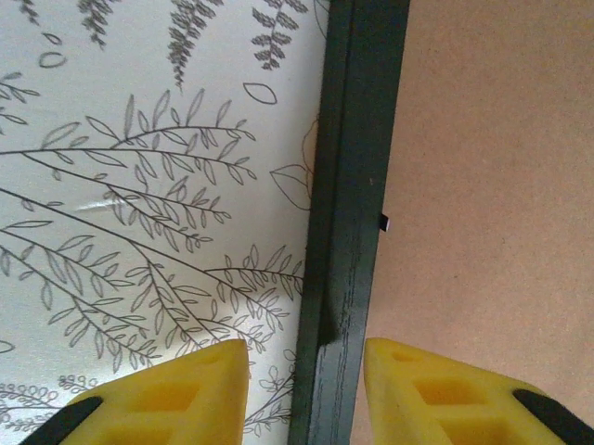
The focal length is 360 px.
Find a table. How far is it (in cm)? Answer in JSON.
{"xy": [140, 185], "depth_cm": 8.9}
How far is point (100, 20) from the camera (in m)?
0.079
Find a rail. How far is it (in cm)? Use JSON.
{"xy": [347, 185], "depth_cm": 9.3}
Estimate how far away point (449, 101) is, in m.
0.109
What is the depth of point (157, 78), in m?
0.085
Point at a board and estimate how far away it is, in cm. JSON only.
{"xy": [493, 185], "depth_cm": 12.2}
